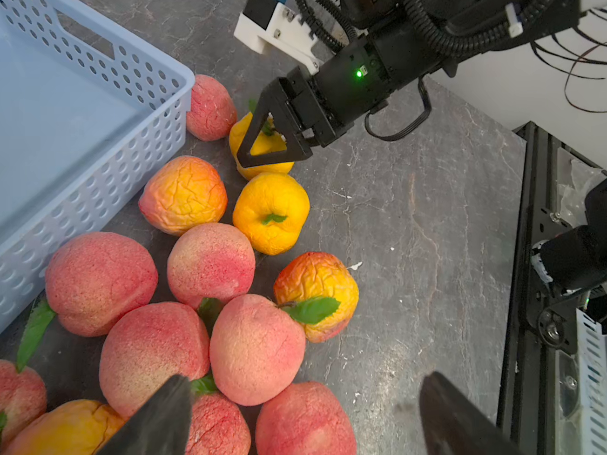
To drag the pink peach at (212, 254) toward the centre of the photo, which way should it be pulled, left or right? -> right
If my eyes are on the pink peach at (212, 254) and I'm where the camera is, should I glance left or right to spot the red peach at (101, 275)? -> left
